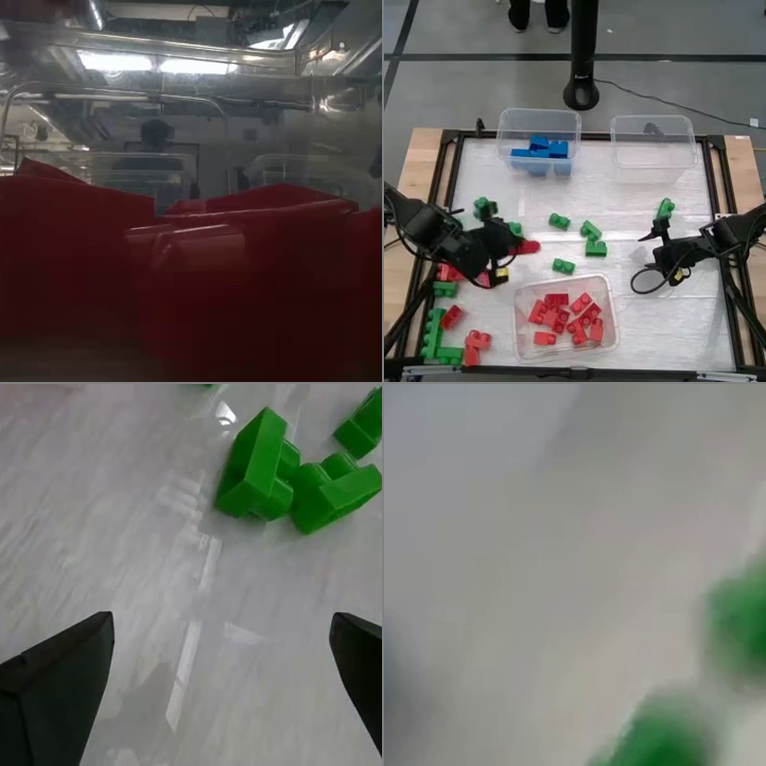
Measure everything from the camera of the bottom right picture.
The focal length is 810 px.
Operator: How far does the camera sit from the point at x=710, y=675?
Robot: The distance from the camera to the point at x=710, y=675 is 0.40 m.
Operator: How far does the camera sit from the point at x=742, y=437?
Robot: The distance from the camera to the point at x=742, y=437 is 0.49 m.
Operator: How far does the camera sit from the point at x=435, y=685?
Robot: The distance from the camera to the point at x=435, y=685 is 0.45 m.
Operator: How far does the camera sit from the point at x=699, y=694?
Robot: The distance from the camera to the point at x=699, y=694 is 0.39 m.
